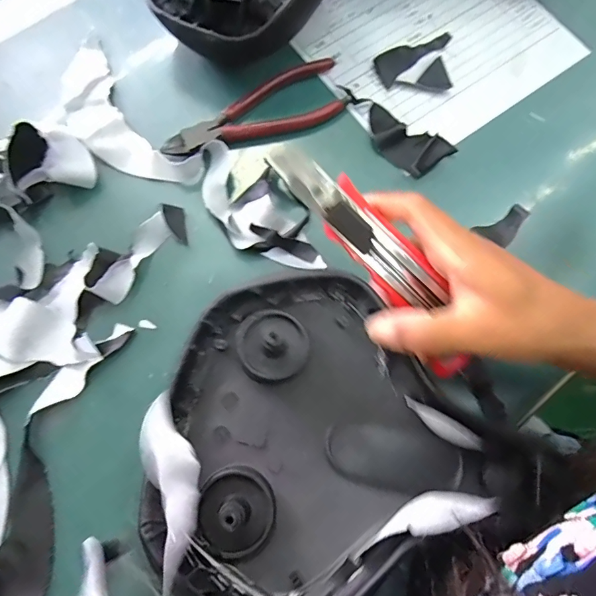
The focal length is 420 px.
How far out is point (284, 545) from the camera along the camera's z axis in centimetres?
21.6

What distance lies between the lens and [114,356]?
11.45 inches

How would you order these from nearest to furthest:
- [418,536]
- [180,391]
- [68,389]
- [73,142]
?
[418,536] → [180,391] → [68,389] → [73,142]

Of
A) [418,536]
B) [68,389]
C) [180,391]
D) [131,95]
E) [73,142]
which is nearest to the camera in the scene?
[418,536]

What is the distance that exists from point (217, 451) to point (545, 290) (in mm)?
192

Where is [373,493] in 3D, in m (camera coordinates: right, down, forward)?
(0.040, 0.104, 0.226)

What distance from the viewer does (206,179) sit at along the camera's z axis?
32.3 centimetres

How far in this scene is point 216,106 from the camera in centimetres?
36.4

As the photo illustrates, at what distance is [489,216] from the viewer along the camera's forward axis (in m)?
0.385

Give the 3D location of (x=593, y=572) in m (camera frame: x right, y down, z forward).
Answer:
(0.108, 0.100, 0.155)

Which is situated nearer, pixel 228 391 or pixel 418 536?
pixel 418 536

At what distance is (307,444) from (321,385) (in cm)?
3.3

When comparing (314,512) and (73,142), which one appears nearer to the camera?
(314,512)

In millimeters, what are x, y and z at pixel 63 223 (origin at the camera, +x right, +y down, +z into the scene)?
(-177, -56, 321)

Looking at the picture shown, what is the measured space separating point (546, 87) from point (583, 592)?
35.8 cm

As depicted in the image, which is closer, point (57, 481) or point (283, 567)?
point (283, 567)

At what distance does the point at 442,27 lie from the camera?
37.5 cm

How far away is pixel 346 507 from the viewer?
0.223 meters

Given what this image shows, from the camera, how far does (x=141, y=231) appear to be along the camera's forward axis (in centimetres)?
30.5

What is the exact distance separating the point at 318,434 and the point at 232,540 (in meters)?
0.068

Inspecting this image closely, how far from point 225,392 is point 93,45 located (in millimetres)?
320

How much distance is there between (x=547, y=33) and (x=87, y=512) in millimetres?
521

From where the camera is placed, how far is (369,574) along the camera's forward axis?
7.98 inches
